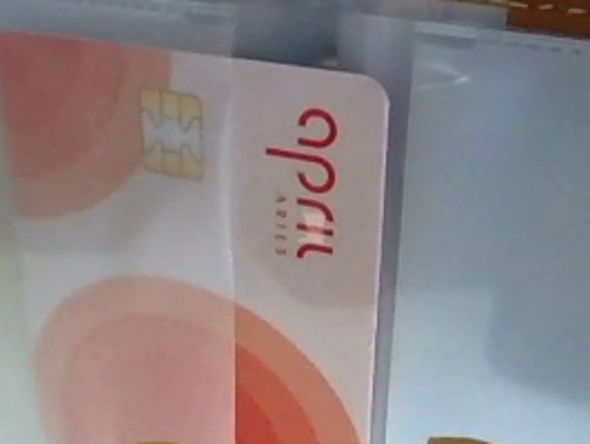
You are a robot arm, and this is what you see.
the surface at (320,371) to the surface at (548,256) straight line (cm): 3.4
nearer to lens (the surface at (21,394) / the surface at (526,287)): surface at (526,287)
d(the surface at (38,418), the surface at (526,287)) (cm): 8.2
